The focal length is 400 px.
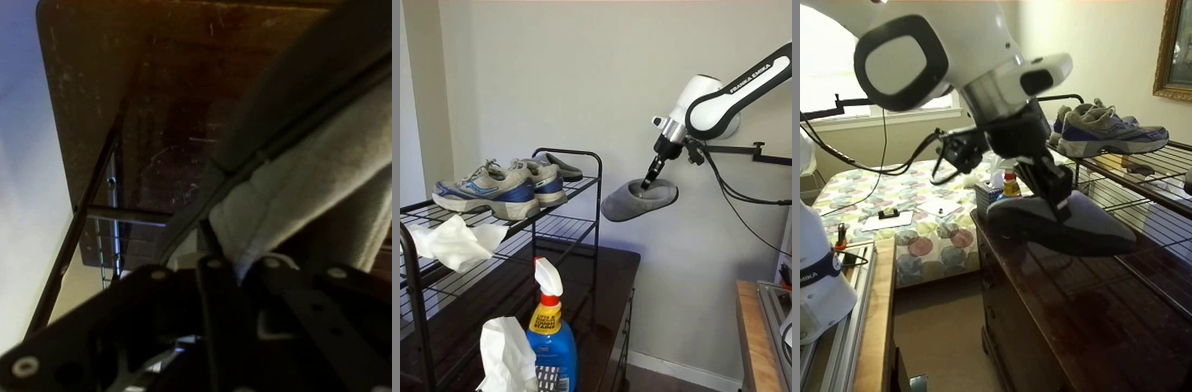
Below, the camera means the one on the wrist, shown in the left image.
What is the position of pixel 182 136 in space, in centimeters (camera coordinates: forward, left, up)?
(53.0, 1.9, 7.9)

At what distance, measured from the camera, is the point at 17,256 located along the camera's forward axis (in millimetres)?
1044

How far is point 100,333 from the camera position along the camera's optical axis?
3.65 inches

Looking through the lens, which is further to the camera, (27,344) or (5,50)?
(5,50)

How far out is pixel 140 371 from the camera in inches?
4.38

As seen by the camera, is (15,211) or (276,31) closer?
(276,31)

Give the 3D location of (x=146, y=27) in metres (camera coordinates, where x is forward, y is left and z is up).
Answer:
(0.433, 0.055, 0.183)

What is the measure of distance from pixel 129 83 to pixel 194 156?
13.3 cm

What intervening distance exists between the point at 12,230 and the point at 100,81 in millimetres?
658

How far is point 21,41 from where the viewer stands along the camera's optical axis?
2.967 feet

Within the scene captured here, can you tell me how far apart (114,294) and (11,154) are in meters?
0.933

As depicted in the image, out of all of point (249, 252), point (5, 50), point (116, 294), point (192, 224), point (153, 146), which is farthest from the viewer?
point (5, 50)

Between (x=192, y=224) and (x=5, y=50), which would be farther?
(x=5, y=50)

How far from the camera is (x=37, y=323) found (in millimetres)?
322

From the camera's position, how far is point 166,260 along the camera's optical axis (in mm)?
184

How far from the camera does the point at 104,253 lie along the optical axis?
0.703 meters

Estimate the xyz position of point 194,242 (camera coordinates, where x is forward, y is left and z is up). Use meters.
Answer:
(0.161, 0.001, -0.019)

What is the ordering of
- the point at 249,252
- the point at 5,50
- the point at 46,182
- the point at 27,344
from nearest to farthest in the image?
1. the point at 27,344
2. the point at 249,252
3. the point at 5,50
4. the point at 46,182

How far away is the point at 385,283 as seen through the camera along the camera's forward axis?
12.3 cm

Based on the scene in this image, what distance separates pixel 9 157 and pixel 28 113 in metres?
0.142

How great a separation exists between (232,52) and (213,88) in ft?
0.160

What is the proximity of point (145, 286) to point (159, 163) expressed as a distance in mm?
458

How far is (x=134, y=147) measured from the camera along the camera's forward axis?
0.548m
